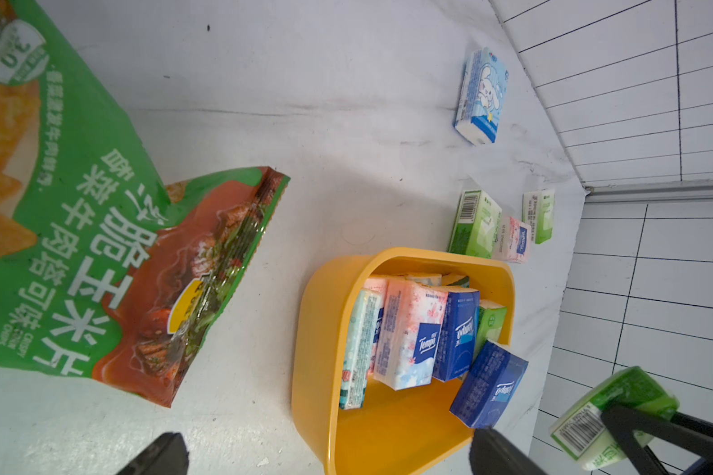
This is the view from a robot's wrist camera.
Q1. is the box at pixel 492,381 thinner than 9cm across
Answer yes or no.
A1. Yes.

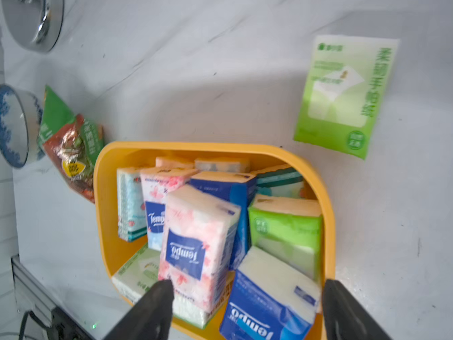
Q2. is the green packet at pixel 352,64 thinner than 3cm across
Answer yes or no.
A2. No.

